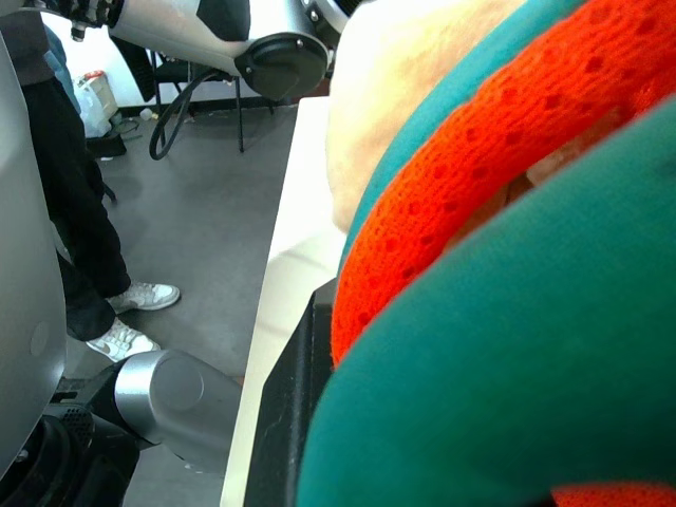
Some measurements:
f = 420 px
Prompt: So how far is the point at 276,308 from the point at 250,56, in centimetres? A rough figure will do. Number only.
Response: 19

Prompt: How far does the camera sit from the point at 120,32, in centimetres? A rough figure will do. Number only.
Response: 28

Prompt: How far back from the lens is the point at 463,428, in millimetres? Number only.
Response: 53

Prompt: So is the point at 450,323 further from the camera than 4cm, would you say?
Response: yes

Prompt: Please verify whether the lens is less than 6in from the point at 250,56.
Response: no

